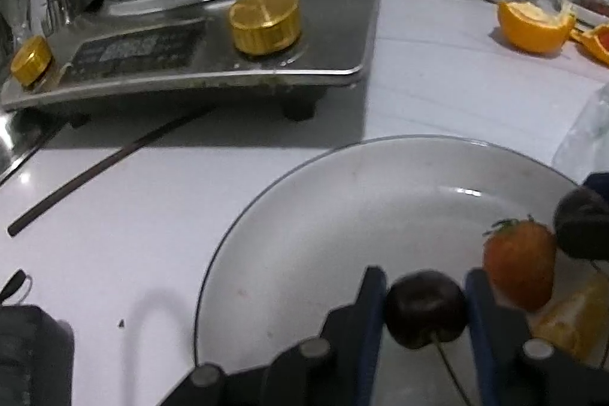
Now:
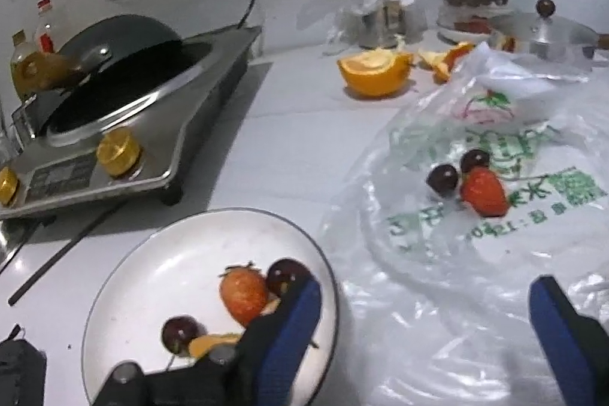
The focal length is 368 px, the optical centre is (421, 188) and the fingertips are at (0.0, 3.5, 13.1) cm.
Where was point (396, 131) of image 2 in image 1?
out of view
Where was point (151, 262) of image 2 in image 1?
[304, 201]
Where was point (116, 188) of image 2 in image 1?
[251, 75]
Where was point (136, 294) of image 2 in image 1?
[277, 254]
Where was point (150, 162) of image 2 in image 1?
[318, 49]
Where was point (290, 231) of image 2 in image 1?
[557, 183]
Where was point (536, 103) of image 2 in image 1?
out of view
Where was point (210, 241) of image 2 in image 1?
[410, 180]
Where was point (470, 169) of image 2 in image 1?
out of view
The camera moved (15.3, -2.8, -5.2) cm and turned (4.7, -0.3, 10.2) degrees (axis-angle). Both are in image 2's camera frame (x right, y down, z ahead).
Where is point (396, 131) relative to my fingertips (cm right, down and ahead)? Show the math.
Same point in image 1: out of view, so can't triangulate
Depth by eye ≈ 29.6 cm
Right of the camera = (x - centre x) * depth / focal length = (396 - 421) * 29.6 / 368 = -2.0 cm
Down from the camera = (y - centre y) * depth / focal length = (131 - 188) * 29.6 / 368 = -4.6 cm
From the fingertips = (right, down, depth) - fingertips = (-2.0, -4.6, 29.6) - (0.0, 3.5, 13.1) = (-2.0, -8.1, 16.5) cm
Between the fingers? no
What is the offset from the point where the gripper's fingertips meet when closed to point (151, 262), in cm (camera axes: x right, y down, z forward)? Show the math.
Same point in image 1: (304, 201)
Lens distortion: too large to triangulate
Depth by eye ≈ 21.4 cm
Right of the camera ≈ -20.0 cm
Down from the camera ≈ 5.5 cm
From the fingertips = (right, down, depth) - fingertips = (-20.0, 5.5, 21.4) - (0.0, 3.5, 13.1) = (-20.0, 2.0, 8.3) cm
Between the fingers? no
